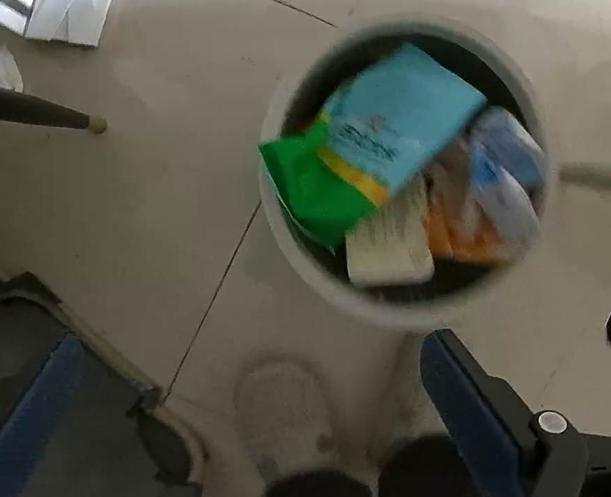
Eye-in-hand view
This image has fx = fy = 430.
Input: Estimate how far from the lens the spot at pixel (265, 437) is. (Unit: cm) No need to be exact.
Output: I'd say 57 cm.
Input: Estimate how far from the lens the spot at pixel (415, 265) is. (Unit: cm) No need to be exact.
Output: I'd say 36 cm.
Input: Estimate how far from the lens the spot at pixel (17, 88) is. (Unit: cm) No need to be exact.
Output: I'd say 52 cm.
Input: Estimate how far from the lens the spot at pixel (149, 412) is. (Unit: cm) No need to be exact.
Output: I'd say 58 cm.
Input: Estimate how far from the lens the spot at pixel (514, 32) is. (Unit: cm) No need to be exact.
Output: I'd say 54 cm.
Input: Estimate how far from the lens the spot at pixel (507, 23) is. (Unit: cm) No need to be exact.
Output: I'd say 54 cm.
